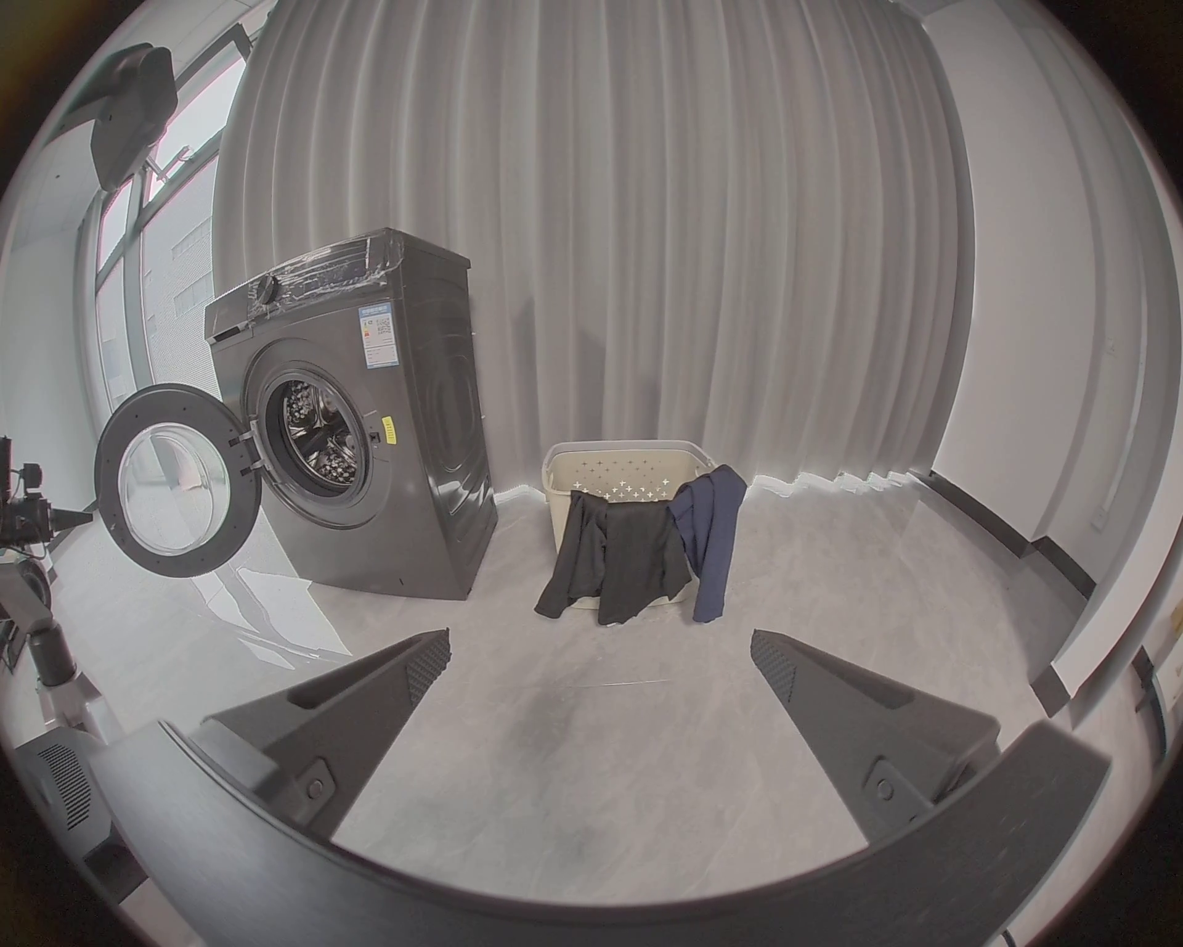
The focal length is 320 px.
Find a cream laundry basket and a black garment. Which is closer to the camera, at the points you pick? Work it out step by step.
Cream laundry basket: at (618, 471), depth ≈ 87.4 cm
Black garment: at (621, 553), depth ≈ 62.8 cm
Depths: 62.8 < 87.4
Answer: black garment
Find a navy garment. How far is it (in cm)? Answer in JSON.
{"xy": [704, 508], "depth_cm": 60.5}
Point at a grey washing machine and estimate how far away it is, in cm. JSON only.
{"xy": [342, 353], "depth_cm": 48.9}
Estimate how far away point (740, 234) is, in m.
0.853
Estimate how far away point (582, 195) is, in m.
0.836
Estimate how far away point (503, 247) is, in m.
0.915
